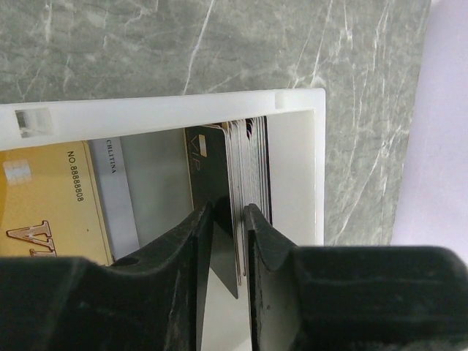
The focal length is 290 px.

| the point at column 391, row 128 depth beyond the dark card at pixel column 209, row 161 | 0.248 m. |
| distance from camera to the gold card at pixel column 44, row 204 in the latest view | 0.122 m. |
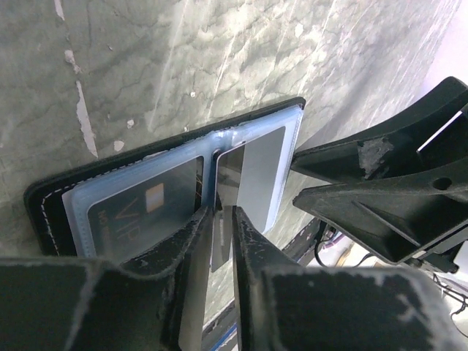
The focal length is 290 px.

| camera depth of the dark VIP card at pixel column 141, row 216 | 0.113 m. |
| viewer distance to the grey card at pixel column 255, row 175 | 0.167 m. |
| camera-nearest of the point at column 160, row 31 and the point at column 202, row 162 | The point at column 160, row 31. |
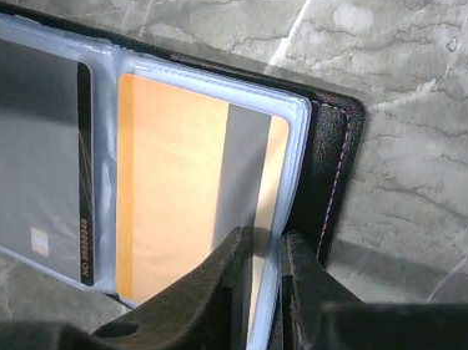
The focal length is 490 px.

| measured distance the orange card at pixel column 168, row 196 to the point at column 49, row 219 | 0.056 m. |
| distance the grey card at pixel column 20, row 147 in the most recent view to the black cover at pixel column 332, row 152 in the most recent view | 0.113 m. |
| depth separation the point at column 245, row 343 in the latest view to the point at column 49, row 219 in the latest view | 0.053 m. |
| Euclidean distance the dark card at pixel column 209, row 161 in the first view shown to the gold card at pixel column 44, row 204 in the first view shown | 0.074 m. |
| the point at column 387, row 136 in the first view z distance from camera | 0.384 m. |
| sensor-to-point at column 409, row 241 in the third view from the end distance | 0.485 m. |
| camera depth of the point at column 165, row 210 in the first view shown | 0.163 m. |
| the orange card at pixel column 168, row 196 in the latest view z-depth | 0.160 m. |
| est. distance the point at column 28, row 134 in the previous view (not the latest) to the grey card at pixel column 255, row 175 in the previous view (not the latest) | 0.114 m. |
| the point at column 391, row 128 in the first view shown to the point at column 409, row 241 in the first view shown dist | 0.217 m. |
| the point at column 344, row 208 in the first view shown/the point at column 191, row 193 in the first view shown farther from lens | The point at column 344, row 208 in the first view shown. |
